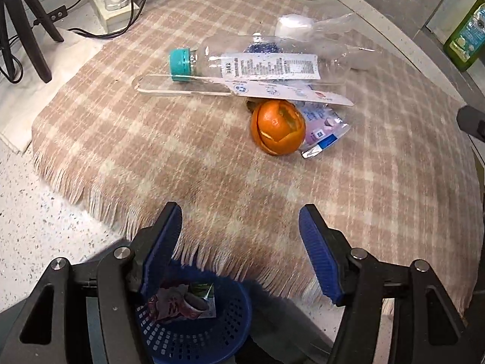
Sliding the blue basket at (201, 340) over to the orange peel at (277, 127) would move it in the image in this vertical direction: up.
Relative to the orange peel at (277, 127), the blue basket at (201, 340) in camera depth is farther.
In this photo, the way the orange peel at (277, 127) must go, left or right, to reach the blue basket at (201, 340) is left.
